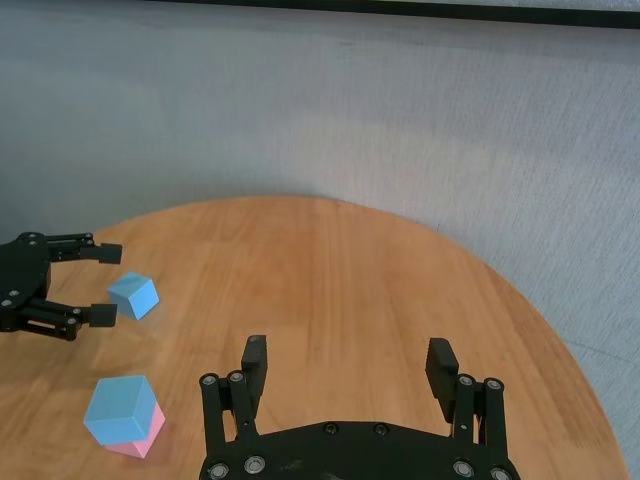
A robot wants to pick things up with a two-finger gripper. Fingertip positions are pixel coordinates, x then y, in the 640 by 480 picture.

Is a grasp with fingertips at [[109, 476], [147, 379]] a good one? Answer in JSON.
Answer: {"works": true}

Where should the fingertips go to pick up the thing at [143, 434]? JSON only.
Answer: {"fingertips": [[81, 413], [183, 431]]}

